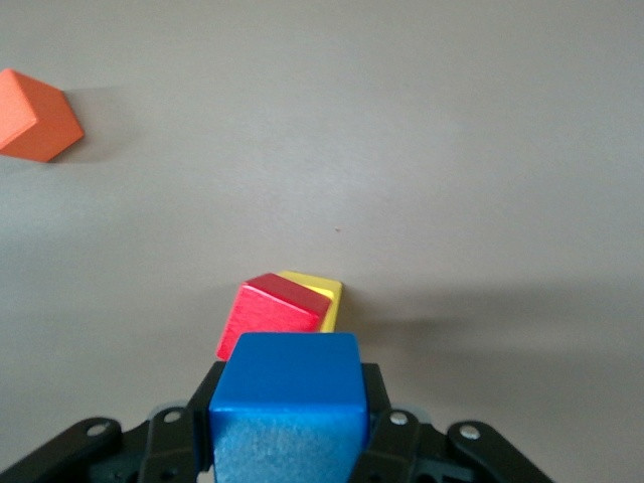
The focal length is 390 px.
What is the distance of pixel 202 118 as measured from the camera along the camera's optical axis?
0.328 meters

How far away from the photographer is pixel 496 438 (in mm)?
105

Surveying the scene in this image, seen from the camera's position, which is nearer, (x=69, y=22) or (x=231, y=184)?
(x=231, y=184)

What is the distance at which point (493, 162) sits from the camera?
29.1cm

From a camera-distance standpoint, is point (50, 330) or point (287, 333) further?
point (50, 330)

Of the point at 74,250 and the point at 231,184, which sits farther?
the point at 74,250

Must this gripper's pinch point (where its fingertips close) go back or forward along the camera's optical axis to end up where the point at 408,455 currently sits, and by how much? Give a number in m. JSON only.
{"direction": "back", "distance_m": 0.068}

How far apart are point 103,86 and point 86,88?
0.057ft

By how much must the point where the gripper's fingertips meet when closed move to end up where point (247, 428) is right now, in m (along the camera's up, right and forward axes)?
(0.001, -0.014, -0.041)

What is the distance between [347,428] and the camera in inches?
4.91

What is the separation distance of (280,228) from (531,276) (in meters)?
0.197

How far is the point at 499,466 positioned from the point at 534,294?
22.7 cm

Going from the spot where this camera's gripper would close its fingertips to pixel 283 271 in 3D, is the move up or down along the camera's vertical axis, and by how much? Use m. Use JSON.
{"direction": "up", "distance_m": 0.037}

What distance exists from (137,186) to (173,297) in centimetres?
10.2

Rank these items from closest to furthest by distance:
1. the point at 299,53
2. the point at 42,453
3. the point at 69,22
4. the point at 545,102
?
the point at 42,453
the point at 545,102
the point at 299,53
the point at 69,22

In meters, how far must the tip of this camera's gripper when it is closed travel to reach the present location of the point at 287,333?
0.023

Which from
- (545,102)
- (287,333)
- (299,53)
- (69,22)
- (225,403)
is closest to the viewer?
(225,403)

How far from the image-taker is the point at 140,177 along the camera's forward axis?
13.38 inches

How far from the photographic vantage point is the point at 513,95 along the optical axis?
28.7cm

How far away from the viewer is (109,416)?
1.156ft

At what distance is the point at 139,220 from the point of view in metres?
0.341

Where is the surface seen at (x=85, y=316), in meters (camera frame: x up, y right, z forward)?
(-0.067, -0.219, 0.353)

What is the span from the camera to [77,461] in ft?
0.317

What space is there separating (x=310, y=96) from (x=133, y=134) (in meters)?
0.161

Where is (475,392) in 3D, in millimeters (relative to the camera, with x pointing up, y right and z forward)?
(-115, 116, 298)

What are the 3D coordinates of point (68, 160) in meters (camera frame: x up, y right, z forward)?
(0.075, -0.233, 0.351)
